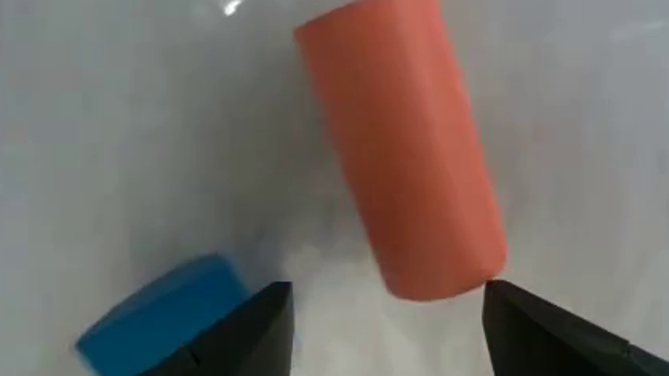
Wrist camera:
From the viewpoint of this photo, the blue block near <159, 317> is 11.3cm away.
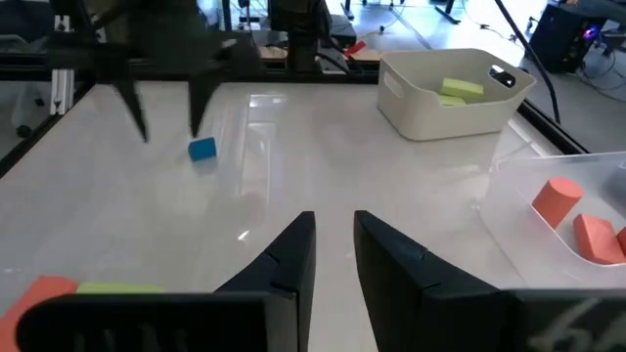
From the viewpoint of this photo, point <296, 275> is 6.4cm away.
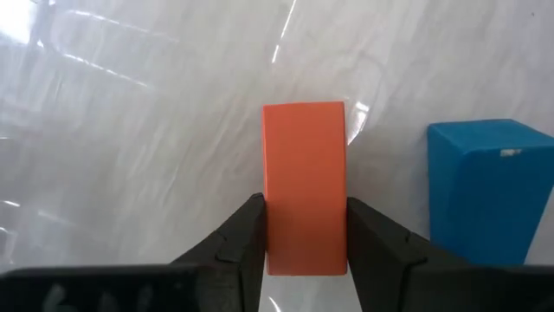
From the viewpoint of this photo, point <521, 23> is 9.6cm away.
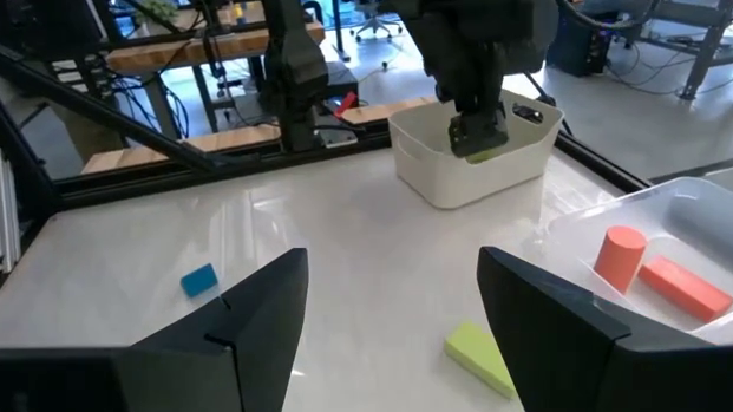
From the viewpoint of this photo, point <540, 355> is 7.8cm away.
